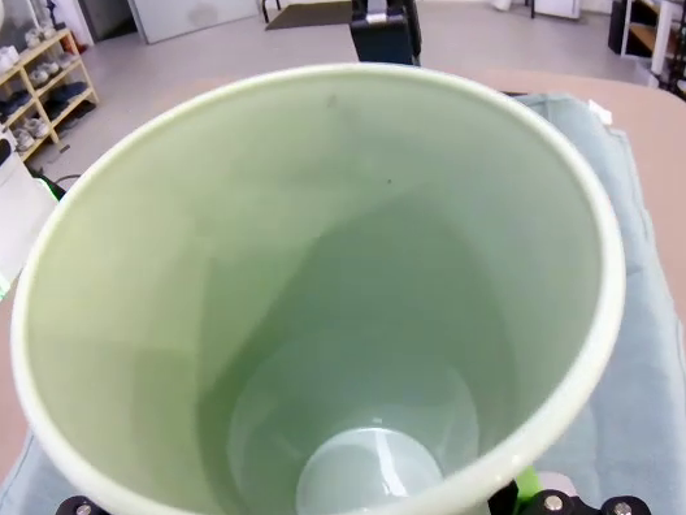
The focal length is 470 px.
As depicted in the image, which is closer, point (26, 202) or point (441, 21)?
point (26, 202)

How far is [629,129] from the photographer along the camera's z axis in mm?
345

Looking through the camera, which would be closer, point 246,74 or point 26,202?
point 26,202

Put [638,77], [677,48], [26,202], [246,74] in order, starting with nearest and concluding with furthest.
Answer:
[26,202] < [677,48] < [638,77] < [246,74]

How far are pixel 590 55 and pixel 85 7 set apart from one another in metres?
4.524

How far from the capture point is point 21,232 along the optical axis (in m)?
0.472

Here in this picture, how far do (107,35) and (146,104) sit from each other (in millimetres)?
2554

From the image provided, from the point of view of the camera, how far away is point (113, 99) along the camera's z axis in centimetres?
284.2

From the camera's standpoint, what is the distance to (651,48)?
78.20 inches

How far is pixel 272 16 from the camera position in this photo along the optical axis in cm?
345.3

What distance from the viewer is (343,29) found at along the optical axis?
117.20 inches

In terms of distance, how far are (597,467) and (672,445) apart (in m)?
0.037

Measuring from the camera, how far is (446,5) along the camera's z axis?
3.145m

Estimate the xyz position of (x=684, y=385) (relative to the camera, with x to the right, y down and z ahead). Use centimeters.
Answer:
(17.0, 6.0, 18.4)

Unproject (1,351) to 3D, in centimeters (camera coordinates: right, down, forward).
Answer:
(-24.5, 6.3, 27.1)

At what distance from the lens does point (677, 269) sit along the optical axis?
237 mm

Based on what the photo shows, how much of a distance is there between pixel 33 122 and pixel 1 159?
255.9 cm

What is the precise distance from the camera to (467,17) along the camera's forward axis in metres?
2.901

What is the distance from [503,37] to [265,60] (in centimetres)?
148.6

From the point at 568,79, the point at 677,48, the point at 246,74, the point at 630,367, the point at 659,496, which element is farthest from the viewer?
the point at 246,74

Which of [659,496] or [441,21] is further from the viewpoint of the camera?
[441,21]

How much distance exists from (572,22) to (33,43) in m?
3.591

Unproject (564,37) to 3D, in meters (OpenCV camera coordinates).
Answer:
(1.411, -1.440, 2.581)
